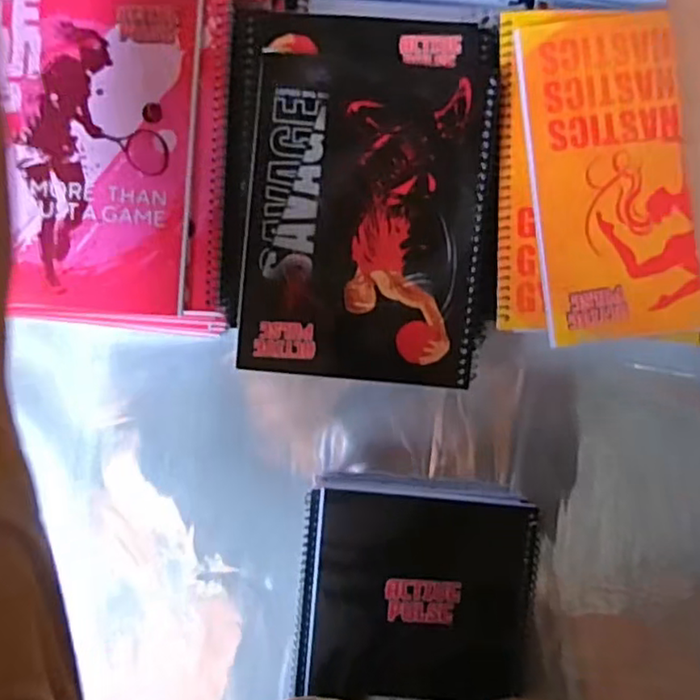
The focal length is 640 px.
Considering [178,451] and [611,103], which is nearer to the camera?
[611,103]

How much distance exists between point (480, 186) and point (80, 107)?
0.250 metres

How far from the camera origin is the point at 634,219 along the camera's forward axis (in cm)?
39.8

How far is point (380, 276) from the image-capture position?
39.8cm

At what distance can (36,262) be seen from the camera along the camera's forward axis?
39.7 cm

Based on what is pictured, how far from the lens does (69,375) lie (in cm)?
45.5

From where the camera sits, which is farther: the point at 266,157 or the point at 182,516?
the point at 182,516

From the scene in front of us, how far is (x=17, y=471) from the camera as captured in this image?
0.251 meters

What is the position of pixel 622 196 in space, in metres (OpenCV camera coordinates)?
(0.169, -0.095, 0.399)

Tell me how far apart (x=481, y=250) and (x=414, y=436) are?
0.479 ft

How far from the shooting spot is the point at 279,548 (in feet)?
1.541

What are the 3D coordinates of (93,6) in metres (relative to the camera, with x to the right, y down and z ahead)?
(-0.156, -0.209, 0.396)

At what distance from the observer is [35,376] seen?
45.8 cm

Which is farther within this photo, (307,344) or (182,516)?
(182,516)

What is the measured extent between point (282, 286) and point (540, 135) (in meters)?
0.184

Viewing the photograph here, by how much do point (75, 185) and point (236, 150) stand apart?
101 mm

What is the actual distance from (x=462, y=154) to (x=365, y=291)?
10.3 cm

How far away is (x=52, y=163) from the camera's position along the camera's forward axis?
0.397 m

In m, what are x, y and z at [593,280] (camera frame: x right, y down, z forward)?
(0.151, -0.043, 0.399)

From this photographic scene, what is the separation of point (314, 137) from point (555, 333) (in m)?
0.192

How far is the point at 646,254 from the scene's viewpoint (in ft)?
1.305
